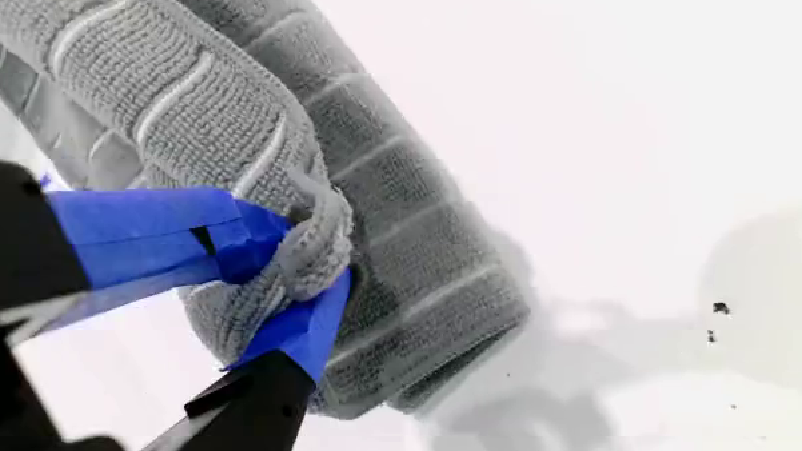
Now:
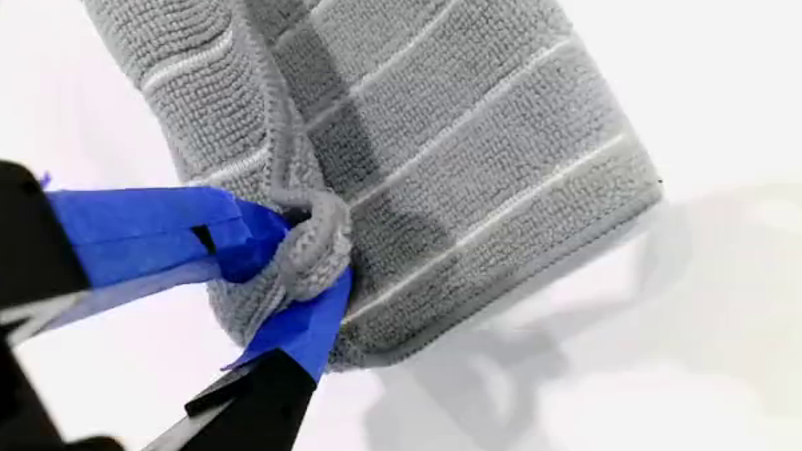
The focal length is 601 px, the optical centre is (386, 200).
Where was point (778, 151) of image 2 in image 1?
[592, 342]
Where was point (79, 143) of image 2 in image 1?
[94, 340]
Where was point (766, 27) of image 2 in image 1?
[562, 255]
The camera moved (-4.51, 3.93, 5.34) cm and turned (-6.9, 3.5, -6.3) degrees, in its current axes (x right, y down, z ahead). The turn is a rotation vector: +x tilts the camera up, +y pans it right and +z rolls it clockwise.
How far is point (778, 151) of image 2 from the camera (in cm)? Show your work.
Match in image 1: (592, 342)
Lens distortion: small
Without the rotation = (592, 342) rotated by (6.9, -3.5, 6.3) degrees = (536, 284)
Shift in x = 536 − 778 = -242 px
Pixels from centre = 536 − 386 = 150 px
Depth = (focal length × move right − pixels from centre × move ahead) ÷ shift = (601 × (-4.51) − 150 × 5.34) ÷ (-242) = (-2710.51 − 801) ÷ (-242) = -3511.51 ÷ (-242) = 14.5 cm
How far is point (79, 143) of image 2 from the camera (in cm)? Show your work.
Match in image 1: (94, 340)
Lens distortion: small
Without the rotation = (94, 340) rotated by (6.9, -3.5, 6.3) degrees = (43, 234)
Shift in y = 234 − 143 = 91 px
Pixels from centre = 234 − 200 = 34 px
Depth = (focal length × move down − pixels from centre × move ahead) ÷ shift = (601 × 3.93 − 34 × 5.34) ÷ 91 = (2361.93 − 181.56) ÷ 91 = 2180.37 ÷ 91 = 24.0 cm
